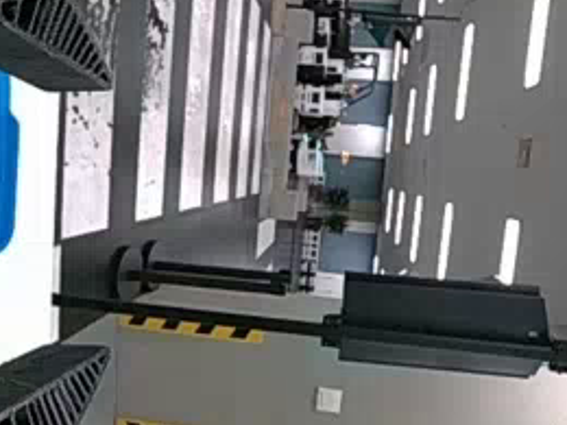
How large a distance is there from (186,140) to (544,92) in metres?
2.958

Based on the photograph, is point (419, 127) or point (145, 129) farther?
point (419, 127)

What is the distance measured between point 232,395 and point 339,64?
343.76 inches

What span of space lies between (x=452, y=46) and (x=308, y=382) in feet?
21.442

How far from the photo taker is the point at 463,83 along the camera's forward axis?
21.356ft

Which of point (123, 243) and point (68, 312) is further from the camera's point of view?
point (123, 243)

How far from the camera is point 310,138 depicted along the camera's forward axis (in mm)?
9817

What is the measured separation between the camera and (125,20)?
2.321m

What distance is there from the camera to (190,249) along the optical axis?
147.98 inches

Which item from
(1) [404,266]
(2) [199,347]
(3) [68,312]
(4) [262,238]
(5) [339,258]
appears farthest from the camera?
(5) [339,258]

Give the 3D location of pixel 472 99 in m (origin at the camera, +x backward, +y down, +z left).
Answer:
(-6.123, -1.469, -2.440)

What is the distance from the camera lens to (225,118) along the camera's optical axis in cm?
445.9

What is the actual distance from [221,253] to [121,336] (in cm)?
222.8

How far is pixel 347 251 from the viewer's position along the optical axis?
1263.0cm

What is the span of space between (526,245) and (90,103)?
11.487 feet

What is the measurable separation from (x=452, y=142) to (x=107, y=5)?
18.827ft

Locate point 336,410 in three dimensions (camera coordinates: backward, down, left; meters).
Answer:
(-2.437, 1.034, -0.278)

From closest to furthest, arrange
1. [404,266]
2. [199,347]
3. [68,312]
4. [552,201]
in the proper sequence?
[68,312] < [199,347] < [552,201] < [404,266]

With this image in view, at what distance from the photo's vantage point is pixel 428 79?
353.45 inches

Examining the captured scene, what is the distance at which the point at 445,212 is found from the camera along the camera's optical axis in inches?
259.81

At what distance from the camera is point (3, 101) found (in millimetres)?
400

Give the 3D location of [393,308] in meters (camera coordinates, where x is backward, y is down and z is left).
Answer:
(-1.692, 0.345, -0.395)

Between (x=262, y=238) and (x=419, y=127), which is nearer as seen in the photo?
(x=262, y=238)
